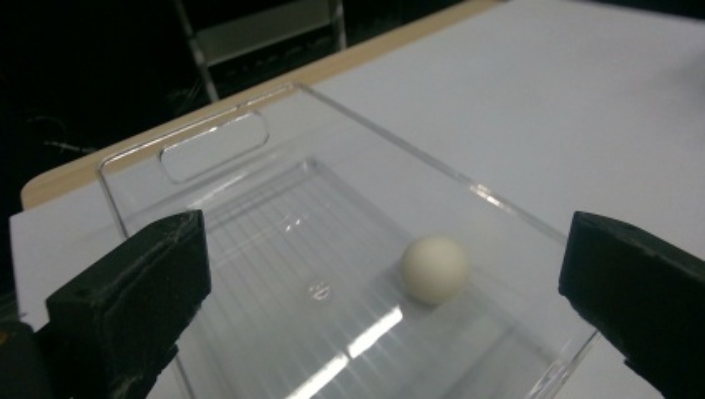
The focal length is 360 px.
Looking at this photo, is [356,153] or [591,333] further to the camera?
[356,153]

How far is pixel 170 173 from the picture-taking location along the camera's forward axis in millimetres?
360

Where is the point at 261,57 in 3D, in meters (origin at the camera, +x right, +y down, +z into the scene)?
(-0.521, -0.819, 2.068)

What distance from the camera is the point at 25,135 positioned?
101.4 centimetres

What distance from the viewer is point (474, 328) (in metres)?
0.221

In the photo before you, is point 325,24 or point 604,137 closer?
point 604,137

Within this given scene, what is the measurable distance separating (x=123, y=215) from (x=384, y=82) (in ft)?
1.056

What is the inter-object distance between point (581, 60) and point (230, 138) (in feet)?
1.436

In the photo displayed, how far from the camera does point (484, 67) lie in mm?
461

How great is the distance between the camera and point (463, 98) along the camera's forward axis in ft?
1.345

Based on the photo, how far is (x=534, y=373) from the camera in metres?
0.200

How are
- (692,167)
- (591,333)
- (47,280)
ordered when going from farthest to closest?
1. (692,167)
2. (47,280)
3. (591,333)

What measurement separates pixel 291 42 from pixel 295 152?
198.9 cm

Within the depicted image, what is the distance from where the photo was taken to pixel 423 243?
0.729 feet

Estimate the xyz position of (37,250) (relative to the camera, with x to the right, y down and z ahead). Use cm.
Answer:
(-26.5, 4.2, 30.1)

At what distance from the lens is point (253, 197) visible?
0.323 m

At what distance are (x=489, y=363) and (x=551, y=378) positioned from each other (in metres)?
0.033

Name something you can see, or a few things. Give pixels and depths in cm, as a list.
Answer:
- ball (433, 268): 21.0 cm
- tray (216, 150): 38.3 cm
